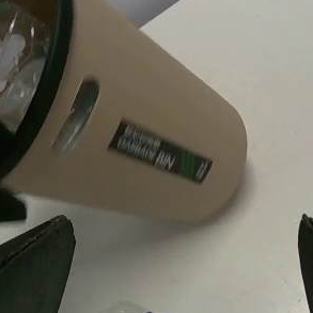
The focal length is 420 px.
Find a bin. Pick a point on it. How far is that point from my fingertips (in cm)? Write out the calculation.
Where the fingertips would meet: pixel (185, 227), depth ≈ 14.9 cm
Bin: pixel (133, 148), depth ≈ 32.7 cm
Ahead = object depth - fingertip depth = 32.7 - 14.9 = 17.8 cm
Right of the fingertips ≈ -4.8 cm
Down from the fingertips ≈ -4.2 cm
Straight-line distance = sqrt(ahead^2 + right^2 + down^2) = sqrt(17.8^2 + (-4.8)^2 + (-4.2)^2) = 18.9 cm
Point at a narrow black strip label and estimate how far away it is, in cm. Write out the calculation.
Location: (164, 155)
Edge pixels: (154, 167), (167, 141)
Size in pixels = sqrt((167 - 154)^2 + (167 - 141)^2) = 29 px
Actual size ≈ 2.4 cm
Depth = focal length * actual size / size in pixels = 420 * 2.4 / 29 = 34.8 cm
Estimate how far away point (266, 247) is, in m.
0.459
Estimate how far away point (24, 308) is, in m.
0.108
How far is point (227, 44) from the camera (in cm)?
66.9
